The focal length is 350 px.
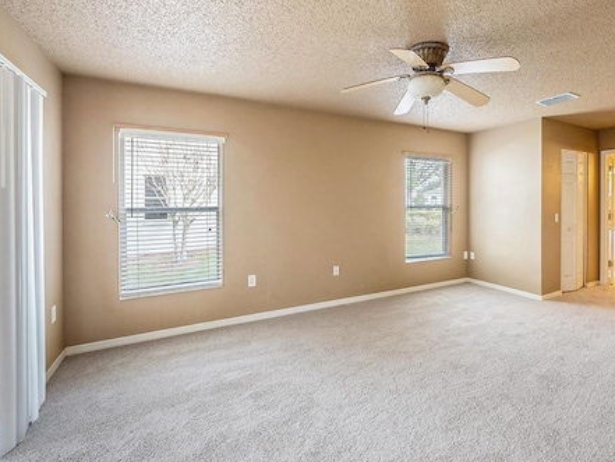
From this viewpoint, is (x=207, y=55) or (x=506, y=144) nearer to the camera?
(x=207, y=55)

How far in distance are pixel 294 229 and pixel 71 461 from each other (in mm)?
2803

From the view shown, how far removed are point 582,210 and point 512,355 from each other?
348cm

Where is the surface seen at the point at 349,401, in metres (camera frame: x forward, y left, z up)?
(2.42, -0.30, -1.13)

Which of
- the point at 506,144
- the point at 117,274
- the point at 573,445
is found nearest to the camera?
the point at 573,445

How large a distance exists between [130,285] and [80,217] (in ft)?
2.52

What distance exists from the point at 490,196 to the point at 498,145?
780 millimetres

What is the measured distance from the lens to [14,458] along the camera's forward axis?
210cm

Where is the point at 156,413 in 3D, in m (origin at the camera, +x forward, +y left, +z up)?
(2.43, 0.92, -1.14)

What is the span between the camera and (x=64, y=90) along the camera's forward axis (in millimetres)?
3351

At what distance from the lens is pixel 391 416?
2.22 metres

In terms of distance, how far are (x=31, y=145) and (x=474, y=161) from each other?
5.44 meters

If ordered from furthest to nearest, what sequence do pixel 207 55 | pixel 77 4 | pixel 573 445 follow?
pixel 207 55, pixel 77 4, pixel 573 445

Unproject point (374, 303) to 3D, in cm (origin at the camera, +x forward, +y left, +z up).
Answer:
(466, -91, -94)

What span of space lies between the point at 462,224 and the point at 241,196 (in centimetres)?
363

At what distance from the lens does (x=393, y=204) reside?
498 centimetres

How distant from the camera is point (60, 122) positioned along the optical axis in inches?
130

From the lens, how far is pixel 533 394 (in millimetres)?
2341

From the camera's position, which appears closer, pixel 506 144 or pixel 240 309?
pixel 240 309

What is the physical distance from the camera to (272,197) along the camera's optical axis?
420 centimetres

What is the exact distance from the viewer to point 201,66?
3042 mm

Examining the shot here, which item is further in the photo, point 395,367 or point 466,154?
point 466,154

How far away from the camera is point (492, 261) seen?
5.25 meters
